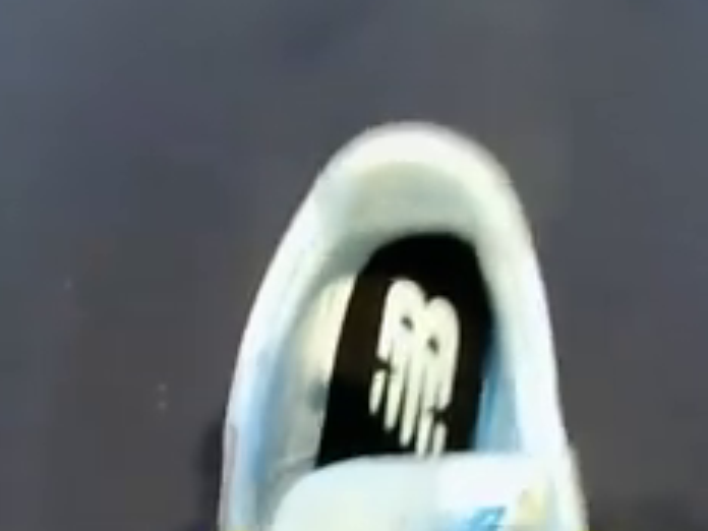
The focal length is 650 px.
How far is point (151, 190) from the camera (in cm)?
27.0
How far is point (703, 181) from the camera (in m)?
0.29
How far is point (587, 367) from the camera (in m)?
0.26
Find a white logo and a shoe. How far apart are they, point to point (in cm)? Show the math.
White logo: pixel (413, 373), depth: about 20.3 cm
Shoe: pixel (434, 279), depth: about 20.6 cm
Difference across the image: about 3.1 cm
Depth difference = 20.6 - 20.3 = 0.3 cm
Distance = sqrt(difference across the image^2 + depth difference^2) = sqrt(3.1^2 + 0.3^2) = 3.1 cm
